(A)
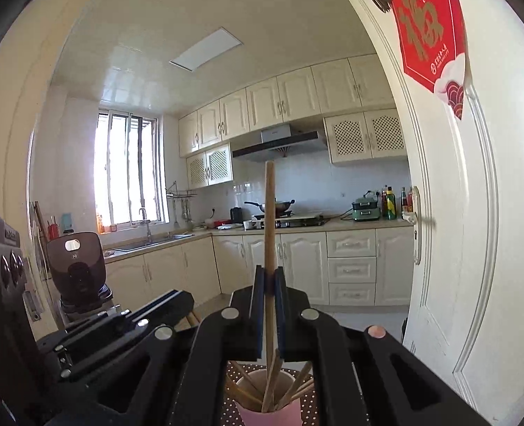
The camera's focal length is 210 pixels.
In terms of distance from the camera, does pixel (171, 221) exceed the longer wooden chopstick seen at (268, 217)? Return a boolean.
true

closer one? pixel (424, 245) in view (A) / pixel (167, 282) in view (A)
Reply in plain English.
pixel (424, 245) in view (A)

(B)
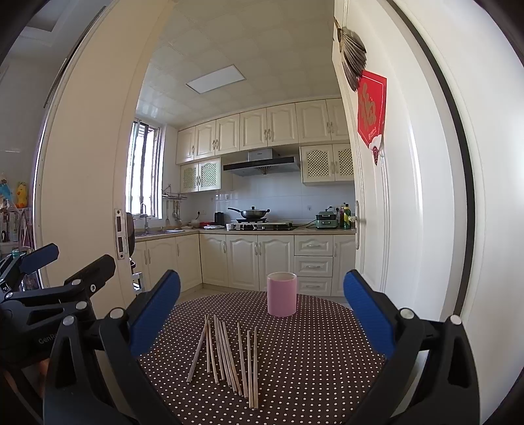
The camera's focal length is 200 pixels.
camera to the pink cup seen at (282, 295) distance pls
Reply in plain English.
0.48 metres.

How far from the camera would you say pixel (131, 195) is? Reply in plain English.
Its depth is about 2.13 metres.

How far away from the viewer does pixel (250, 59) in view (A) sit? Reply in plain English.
Roughly 1.55 metres from the viewpoint.

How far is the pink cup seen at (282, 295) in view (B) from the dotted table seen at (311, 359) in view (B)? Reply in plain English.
Approximately 0.21 metres.

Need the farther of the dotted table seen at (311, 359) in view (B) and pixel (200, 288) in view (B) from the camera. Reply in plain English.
Pixel (200, 288) in view (B) is further.

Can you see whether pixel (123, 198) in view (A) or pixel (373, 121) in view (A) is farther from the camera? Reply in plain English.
Pixel (123, 198) in view (A) is the more distant one.

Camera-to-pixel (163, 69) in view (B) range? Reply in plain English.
Maybe 1.34 metres.

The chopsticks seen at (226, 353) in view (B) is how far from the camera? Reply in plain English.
Estimated at 0.30 metres.

